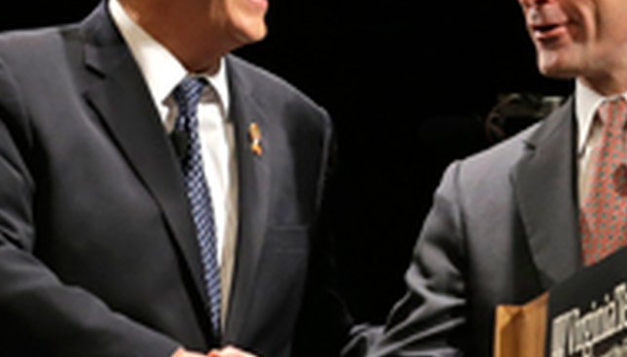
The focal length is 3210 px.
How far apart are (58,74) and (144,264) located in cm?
43

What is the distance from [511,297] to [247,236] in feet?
1.97

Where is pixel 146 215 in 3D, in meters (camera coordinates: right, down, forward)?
(-0.29, 0.06, 5.55)

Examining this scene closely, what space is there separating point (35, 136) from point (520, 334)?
1.32 meters

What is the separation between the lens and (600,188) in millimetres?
5171

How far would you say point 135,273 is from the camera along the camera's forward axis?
550 centimetres

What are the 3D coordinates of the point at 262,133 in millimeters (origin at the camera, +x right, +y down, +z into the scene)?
(-96, -85, 6069)

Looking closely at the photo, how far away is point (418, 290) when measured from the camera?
564 cm

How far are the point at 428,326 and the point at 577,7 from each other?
61cm

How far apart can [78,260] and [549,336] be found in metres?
1.44

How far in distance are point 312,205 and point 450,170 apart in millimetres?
400

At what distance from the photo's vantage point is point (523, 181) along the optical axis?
542cm

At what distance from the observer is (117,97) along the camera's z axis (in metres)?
5.75

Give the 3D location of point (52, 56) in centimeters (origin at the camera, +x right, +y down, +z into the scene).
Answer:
(-47, -22, 580)

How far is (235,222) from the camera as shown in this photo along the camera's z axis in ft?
19.1

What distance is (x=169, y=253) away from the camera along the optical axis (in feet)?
18.2

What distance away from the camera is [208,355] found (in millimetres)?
5501

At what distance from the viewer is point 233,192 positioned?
5885mm
